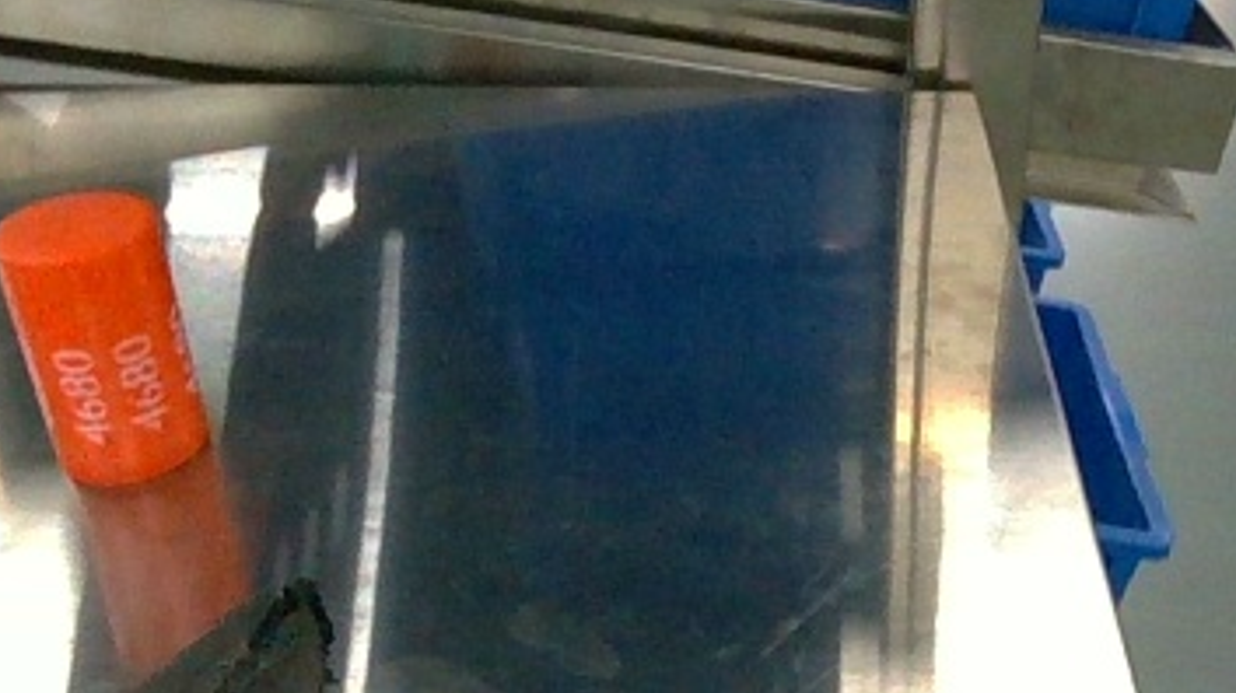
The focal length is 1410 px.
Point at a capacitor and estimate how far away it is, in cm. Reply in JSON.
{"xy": [106, 334], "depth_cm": 41.9}
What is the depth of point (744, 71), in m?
0.76
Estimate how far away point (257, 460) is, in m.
0.46
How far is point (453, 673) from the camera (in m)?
0.38
